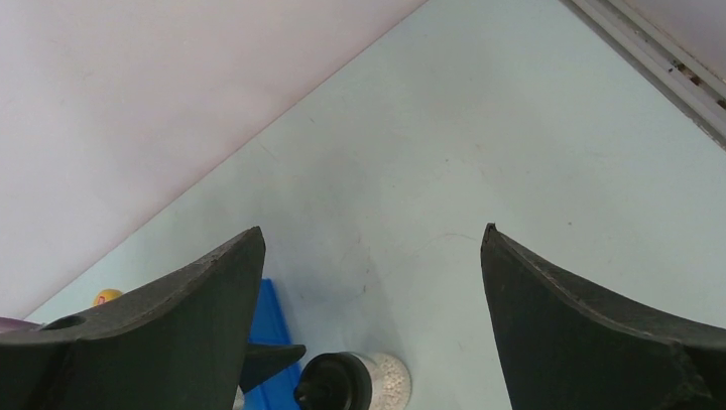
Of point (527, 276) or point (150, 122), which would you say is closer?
point (527, 276)

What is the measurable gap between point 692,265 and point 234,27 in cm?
53.8

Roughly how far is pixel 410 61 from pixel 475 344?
35.9 centimetres

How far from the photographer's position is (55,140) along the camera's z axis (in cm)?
56.2

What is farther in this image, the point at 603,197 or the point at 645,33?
the point at 645,33

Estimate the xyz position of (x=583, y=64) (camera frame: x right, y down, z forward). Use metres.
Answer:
(0.238, -0.151, 0.455)

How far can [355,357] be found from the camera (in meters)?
0.384

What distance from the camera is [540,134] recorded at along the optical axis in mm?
455

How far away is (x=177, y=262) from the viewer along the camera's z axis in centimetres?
67.0

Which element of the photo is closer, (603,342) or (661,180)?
(603,342)

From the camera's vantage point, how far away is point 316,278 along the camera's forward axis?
53.9cm

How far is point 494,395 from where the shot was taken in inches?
15.87

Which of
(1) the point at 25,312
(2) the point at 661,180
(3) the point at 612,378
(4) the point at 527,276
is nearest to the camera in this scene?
(3) the point at 612,378

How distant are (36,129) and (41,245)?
9.82 inches

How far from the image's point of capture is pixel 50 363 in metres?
0.052

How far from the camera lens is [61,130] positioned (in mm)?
554

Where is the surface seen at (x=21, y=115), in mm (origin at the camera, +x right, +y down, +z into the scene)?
(-405, -107, 519)

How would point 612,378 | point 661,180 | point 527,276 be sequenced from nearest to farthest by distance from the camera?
point 612,378, point 527,276, point 661,180

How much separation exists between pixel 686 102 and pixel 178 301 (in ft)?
1.603

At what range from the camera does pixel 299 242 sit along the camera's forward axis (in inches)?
22.38

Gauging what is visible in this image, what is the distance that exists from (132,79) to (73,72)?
6.1 cm

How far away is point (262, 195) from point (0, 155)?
0.324m

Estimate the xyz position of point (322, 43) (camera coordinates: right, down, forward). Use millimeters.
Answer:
(-56, -221, 590)
